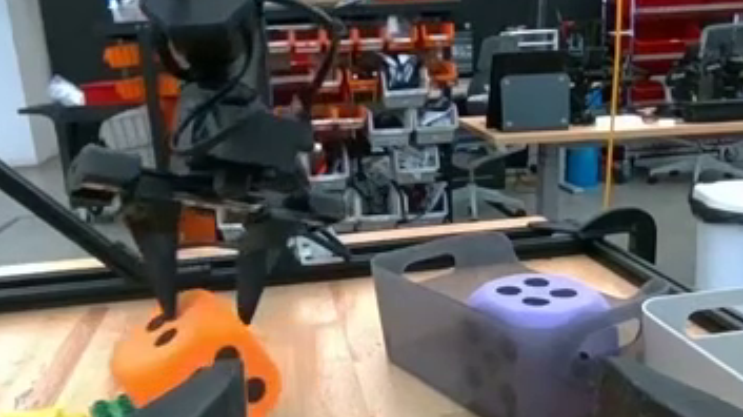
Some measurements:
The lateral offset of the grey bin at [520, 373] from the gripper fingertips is nine centimetres to the right.
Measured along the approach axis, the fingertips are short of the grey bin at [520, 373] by twenty-eight centimetres.
